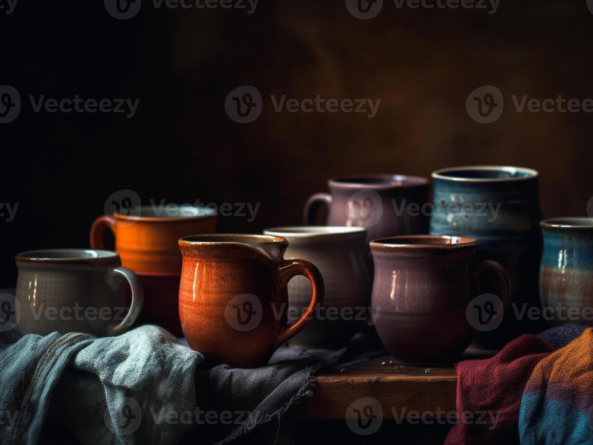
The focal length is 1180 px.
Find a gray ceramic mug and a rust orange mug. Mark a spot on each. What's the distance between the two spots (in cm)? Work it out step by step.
Gray ceramic mug: pixel (74, 292), depth ≈ 104.8 cm
Rust orange mug: pixel (241, 297), depth ≈ 99.2 cm
Gap in the image plane ≈ 15.2 cm
Depth gap = 104.8 - 99.2 = 5.6 cm
Straight-line distance = √(gap in the image plane² + depth gap²) = √(15.2² + 5.6²) = 16.2 cm
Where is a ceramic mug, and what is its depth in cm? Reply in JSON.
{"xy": [495, 229], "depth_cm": 109.6}
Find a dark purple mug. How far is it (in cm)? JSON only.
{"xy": [432, 297], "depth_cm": 101.4}
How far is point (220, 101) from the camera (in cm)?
141.3
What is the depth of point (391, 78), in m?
1.416
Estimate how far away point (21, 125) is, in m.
1.356
